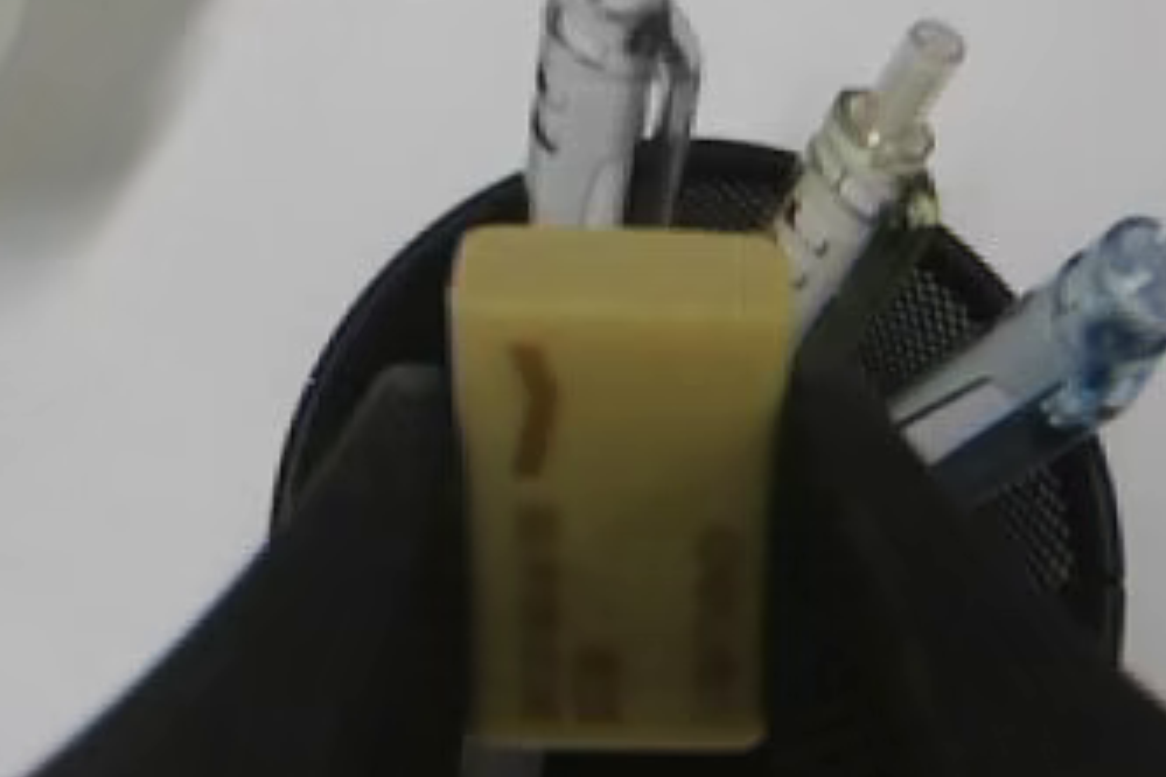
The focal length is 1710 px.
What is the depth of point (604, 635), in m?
0.110
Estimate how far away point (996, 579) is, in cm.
9.0
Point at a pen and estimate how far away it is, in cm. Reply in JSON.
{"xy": [1080, 344], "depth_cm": 15.7}
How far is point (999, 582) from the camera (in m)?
0.090
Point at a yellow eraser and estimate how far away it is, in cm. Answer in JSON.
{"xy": [621, 358], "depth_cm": 10.4}
